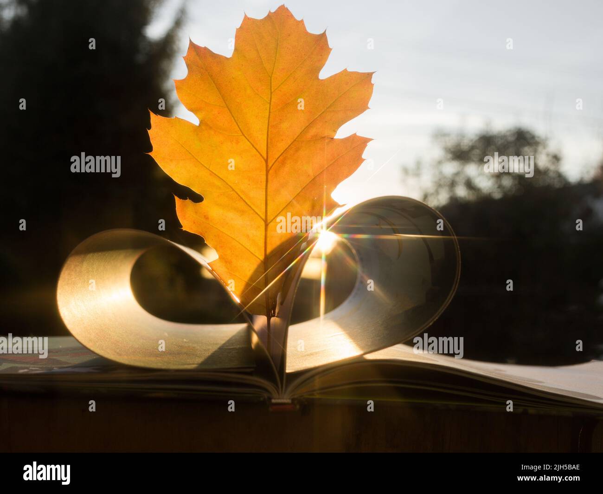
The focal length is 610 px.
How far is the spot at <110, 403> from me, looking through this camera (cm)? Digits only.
21.0

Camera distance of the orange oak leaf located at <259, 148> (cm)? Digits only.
23.1

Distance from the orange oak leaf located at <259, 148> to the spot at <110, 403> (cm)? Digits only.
10.7

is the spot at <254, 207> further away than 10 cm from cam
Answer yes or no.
Yes.

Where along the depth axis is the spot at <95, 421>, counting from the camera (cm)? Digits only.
21.1

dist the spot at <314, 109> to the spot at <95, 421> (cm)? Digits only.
13.7

